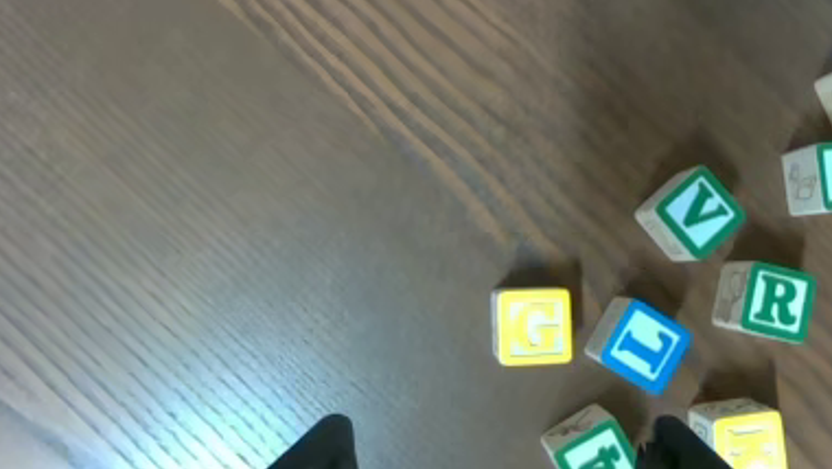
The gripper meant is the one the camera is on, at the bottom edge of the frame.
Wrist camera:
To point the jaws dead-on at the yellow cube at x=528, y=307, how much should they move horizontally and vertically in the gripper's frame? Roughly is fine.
1 centimeter to the right, then 9 centimeters down.
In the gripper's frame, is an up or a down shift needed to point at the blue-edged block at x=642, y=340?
Down.
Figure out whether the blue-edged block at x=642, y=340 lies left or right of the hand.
Right.
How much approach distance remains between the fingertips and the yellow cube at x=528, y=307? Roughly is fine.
17 centimeters.
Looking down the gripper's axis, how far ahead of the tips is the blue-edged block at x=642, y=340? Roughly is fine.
17 centimeters.
